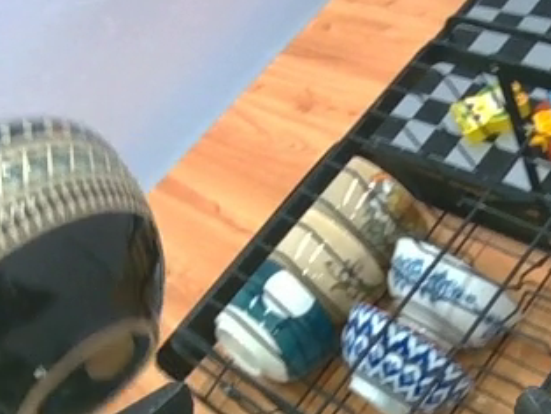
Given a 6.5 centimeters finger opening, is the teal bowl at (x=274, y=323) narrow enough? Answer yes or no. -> no
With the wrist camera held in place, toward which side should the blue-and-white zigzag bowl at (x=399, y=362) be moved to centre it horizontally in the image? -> left
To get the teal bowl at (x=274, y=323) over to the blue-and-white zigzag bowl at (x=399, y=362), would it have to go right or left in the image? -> right
